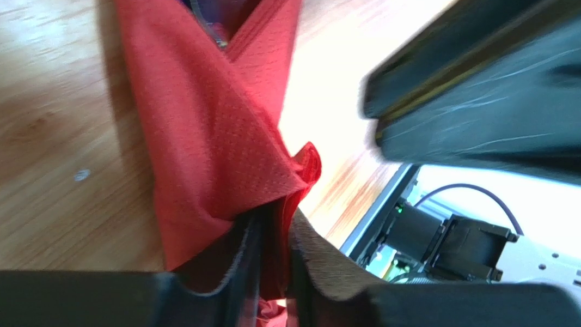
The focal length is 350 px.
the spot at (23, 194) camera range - 6.6 centimetres
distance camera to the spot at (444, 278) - 40.6 centimetres
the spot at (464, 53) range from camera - 9.1 centimetres
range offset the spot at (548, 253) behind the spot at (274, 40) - 26.2 centimetres
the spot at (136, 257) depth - 10.2 centimetres
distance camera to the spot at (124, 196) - 8.8 centimetres
